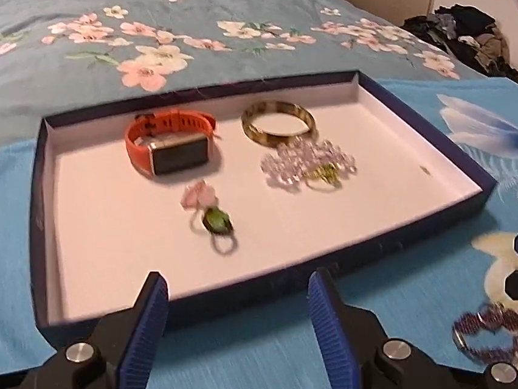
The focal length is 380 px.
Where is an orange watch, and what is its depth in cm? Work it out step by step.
Position in the image: (187, 147)
Edges: (126, 149), (213, 134)
Size in the image = sqrt((213 - 126)^2 + (149 - 134)^2) = 88 px
Real size ≈ 6.1 cm
Distance from the camera = focal length * real size / size in the image = 380 * 6.1 / 88 = 26.3 cm
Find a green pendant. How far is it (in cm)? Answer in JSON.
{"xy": [217, 221], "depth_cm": 21.7}
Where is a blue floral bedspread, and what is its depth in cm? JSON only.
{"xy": [136, 13], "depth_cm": 81.3}
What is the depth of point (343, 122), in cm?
32.6
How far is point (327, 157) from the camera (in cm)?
27.2
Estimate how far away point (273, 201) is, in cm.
24.5
